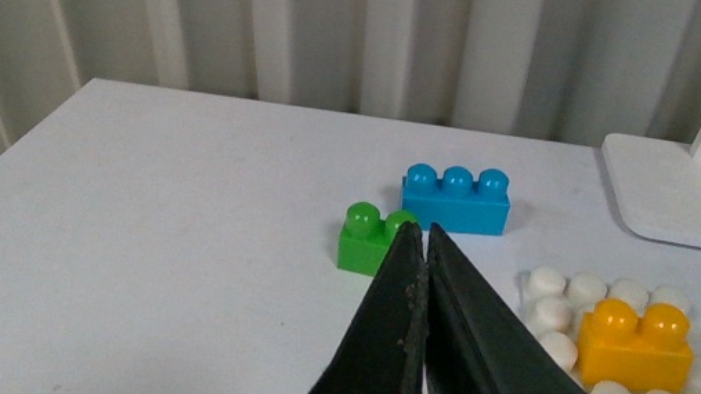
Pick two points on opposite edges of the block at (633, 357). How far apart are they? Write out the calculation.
Physical size ≈ 5.0 cm
Opposite edges: (631, 390), (638, 314)
Apparent size = √((638 - 631)² + (390 - 314)²) = 76 px
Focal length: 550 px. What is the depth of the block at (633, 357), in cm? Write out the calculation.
Distance from the camera = focal length × physical size / apparent size = 550 × 5.0 / 76 = 36.2 cm
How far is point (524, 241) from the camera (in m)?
0.507
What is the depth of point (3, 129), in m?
0.834
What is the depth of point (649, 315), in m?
0.359
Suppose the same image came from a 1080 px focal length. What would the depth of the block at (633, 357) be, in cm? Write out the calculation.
Distance from the camera = focal length × physical size / apparent size = 1080 × 5.0 / 76 = 71.1 cm
